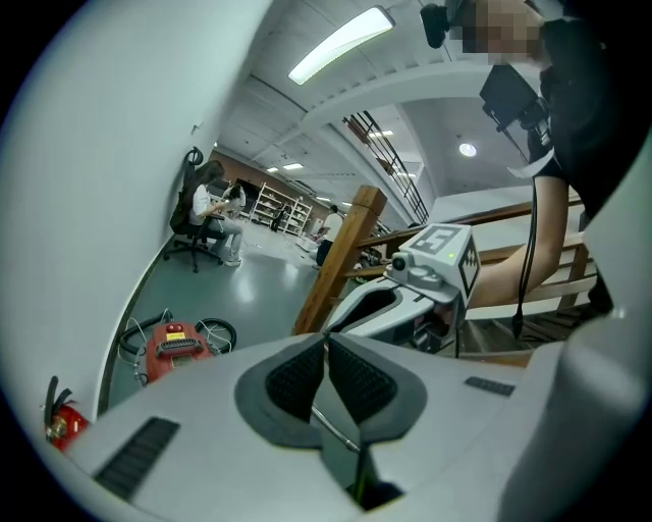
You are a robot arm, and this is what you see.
please estimate depth for the point at [183, 269]
Answer in m. Roughly is fine. Just the number. 1.2
how far away is the point at [468, 241] from the point at [285, 144]
Answer in m. Roughly is fine. Just the number. 4.6
Distance of the point at [408, 220] from the lens (m)? Roughly is fine. Just the number. 4.9
Estimate how far from the lens the point at [396, 159] is. Answer in m. Roughly is fine. Just the number. 3.8
